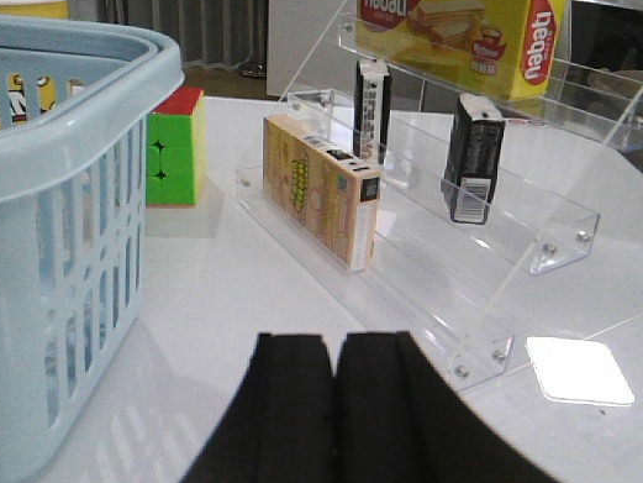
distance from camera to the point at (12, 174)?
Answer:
19.6 cm.
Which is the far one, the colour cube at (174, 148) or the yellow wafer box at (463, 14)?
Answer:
The colour cube.
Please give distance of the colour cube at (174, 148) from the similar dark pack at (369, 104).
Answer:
18.3 cm.
